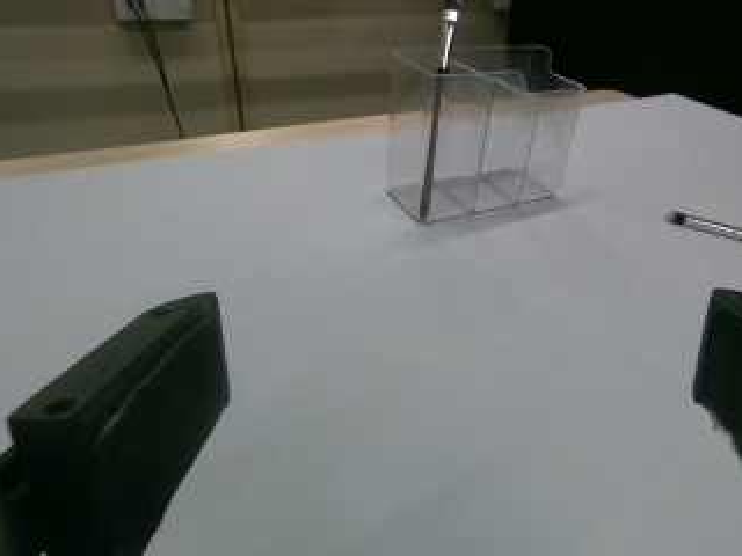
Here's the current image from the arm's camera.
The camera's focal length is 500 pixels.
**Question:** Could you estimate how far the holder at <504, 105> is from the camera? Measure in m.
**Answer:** 0.321 metres

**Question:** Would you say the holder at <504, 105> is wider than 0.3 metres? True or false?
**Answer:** false

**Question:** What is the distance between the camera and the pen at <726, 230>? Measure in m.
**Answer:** 0.367 metres

